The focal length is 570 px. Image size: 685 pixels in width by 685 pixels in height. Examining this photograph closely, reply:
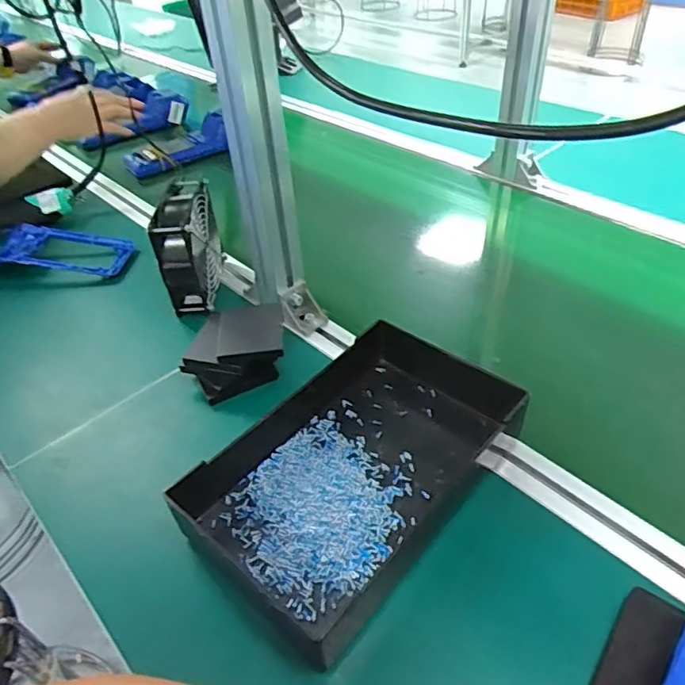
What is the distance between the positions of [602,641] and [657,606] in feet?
0.152

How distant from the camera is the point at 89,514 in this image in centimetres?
49.6

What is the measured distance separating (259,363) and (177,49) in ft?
5.113

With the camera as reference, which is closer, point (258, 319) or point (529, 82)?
point (258, 319)

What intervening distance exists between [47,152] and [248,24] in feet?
2.537

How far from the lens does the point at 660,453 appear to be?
1.616 feet

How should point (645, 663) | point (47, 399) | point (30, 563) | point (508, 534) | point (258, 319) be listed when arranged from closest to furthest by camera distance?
point (645, 663), point (508, 534), point (258, 319), point (47, 399), point (30, 563)

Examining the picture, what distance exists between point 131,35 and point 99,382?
1126mm

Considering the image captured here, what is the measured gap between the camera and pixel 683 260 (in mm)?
707

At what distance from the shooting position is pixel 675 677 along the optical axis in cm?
32.6

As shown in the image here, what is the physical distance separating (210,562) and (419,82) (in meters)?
1.409

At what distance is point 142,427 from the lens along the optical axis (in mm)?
554

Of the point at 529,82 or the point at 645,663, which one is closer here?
the point at 645,663

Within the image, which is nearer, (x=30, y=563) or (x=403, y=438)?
(x=403, y=438)

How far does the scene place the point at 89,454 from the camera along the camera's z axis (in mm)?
523

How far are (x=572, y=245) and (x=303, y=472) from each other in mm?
518

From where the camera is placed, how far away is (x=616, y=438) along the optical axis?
510 millimetres

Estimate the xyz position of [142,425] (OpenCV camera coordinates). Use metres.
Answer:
(-0.194, 0.080, 0.556)

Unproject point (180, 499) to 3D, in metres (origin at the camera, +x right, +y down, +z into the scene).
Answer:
(-0.121, 0.118, 0.427)

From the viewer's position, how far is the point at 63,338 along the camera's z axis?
81.4cm

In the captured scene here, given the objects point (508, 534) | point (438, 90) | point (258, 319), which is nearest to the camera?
point (508, 534)

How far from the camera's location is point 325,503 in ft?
1.494

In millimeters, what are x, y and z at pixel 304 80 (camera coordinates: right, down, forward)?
(-89, -618, 1349)
